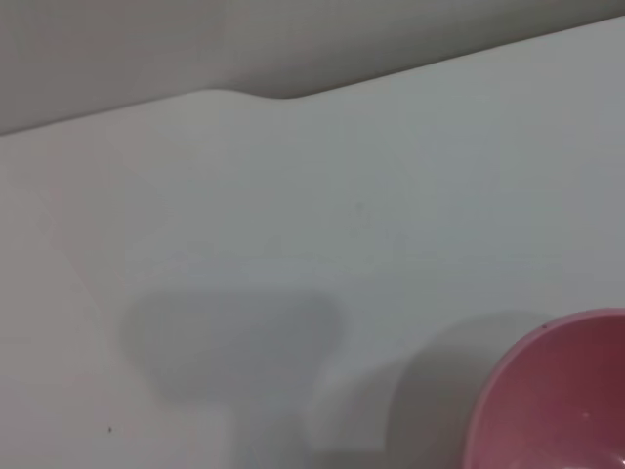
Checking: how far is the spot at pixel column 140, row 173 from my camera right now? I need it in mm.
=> 342 millimetres
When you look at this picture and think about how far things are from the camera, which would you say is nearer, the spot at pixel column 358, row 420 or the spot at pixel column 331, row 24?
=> The spot at pixel column 358, row 420
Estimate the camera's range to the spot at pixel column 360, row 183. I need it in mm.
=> 348 millimetres
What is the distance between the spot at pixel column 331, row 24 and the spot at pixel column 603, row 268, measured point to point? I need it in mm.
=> 210 millimetres
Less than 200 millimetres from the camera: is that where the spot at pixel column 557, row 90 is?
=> No
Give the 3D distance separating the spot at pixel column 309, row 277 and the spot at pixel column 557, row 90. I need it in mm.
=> 222 millimetres
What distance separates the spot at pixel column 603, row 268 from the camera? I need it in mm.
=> 329 millimetres
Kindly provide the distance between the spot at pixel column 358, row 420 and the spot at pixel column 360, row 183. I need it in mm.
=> 137 millimetres
